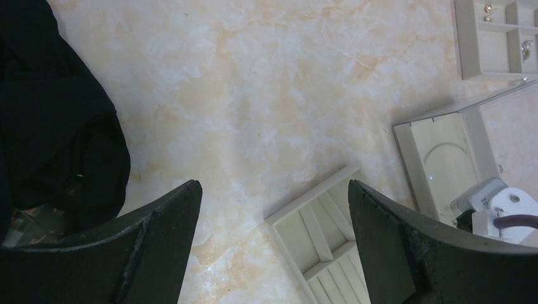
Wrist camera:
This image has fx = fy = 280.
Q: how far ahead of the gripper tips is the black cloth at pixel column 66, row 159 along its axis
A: About 0.061 metres.
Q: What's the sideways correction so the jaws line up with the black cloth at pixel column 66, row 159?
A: 0.176 metres to the left.
